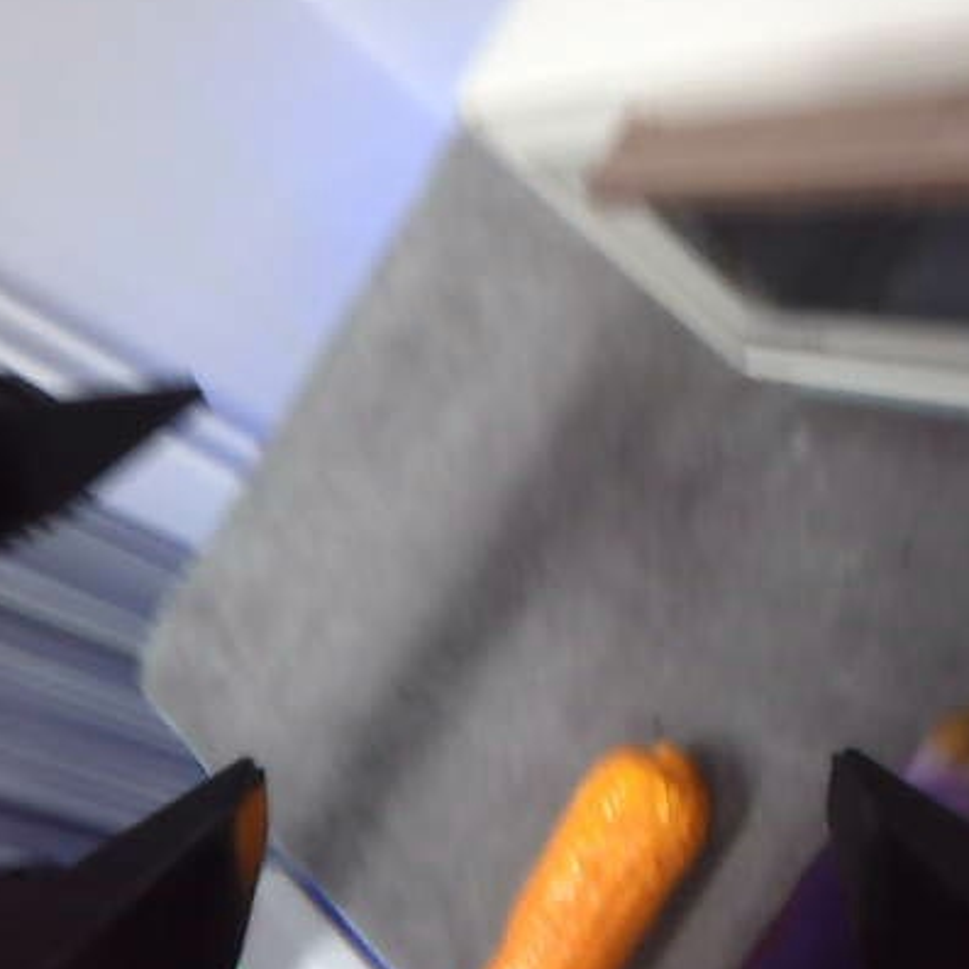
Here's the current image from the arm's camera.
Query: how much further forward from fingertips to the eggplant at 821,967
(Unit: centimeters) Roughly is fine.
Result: 15 cm
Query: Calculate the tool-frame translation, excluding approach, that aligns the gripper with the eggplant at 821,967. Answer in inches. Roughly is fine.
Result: Right by 3 in, then down by 7 in
